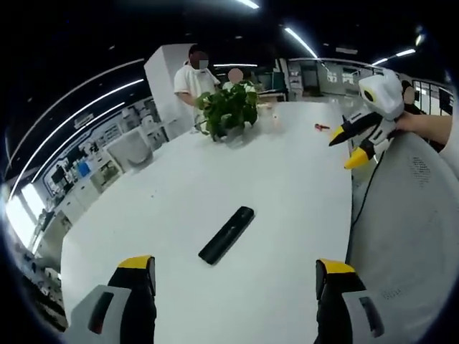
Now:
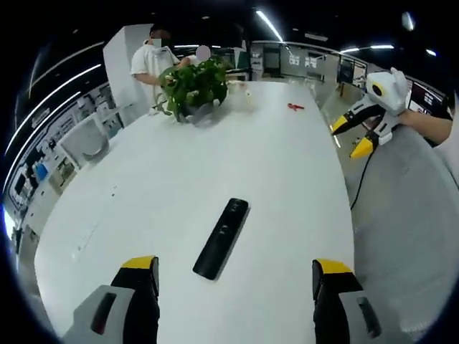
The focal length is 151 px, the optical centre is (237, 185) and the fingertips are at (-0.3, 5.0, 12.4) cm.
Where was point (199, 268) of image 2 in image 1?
[204, 254]
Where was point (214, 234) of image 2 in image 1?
[222, 232]
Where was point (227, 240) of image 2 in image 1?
[231, 236]
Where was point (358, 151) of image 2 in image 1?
[351, 161]
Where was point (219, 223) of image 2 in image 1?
[227, 224]
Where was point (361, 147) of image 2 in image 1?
[355, 157]
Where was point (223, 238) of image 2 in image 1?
[228, 235]
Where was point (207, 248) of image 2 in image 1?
[214, 241]
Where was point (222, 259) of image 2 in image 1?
[223, 250]
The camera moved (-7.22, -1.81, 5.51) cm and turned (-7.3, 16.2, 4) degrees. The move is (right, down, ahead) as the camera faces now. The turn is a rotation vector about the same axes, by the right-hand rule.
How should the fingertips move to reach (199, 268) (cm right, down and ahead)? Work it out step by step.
Match in image 1: (204, 254)
Lens distortion: large, but it has little effect on this depth
With the camera's turn undone = (204, 254) rotated by (7.3, -16.2, -4) degrees = (163, 241)
Shift in x = 163 - 199 = -36 px
Pixels from centre = 163 - 237 = -74 px
Depth = (focal length * move right - pixels from centre * move ahead) / shift = (151 * (-7.22) - (-74) * 5.51) / (-36) = (-1090.22 - (-407.74)) / (-36) = -682.48 / (-36) = 19.0 cm
Right of the camera ~ -5.4 cm
Down from the camera ~ 12.0 cm
Offset = (right, down, depth) - fingertips = (-5.4, 12.0, 19.0) - (-0.3, 5.0, 12.4) = (-5.1, 7.0, 6.6) cm
Between the fingers? no
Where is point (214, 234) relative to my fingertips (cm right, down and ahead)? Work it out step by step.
Match in image 1: (222, 232)
Lens distortion: small
With the camera's turn undone = (222, 232) rotated by (7.3, -16.2, -4) degrees = (181, 216)
Shift in x = 181 - 214 = -33 px
Pixels from centre = 181 - 237 = -56 px
Depth = (focal length * move right - pixels from centre * move ahead) / shift = (151 * (-7.22) - (-56) * 5.51) / (-33) = (-1090.22 - (-308.56)) / (-33) = -781.66 / (-33) = 23.7 cm
Right of the camera ~ -3.7 cm
Down from the camera ~ 8.1 cm
Offset = (right, down, depth) - fingertips = (-3.7, 8.1, 23.7) - (-0.3, 5.0, 12.4) = (-3.4, 3.1, 11.3) cm
Between the fingers? no
